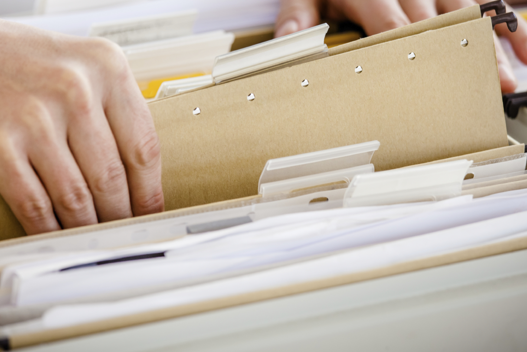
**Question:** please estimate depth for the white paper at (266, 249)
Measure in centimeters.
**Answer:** ~33.8 centimetres

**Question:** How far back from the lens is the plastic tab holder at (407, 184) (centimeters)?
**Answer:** ~35.3 centimetres

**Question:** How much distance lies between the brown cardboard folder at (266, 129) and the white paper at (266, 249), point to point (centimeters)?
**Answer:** ~7.5 centimetres

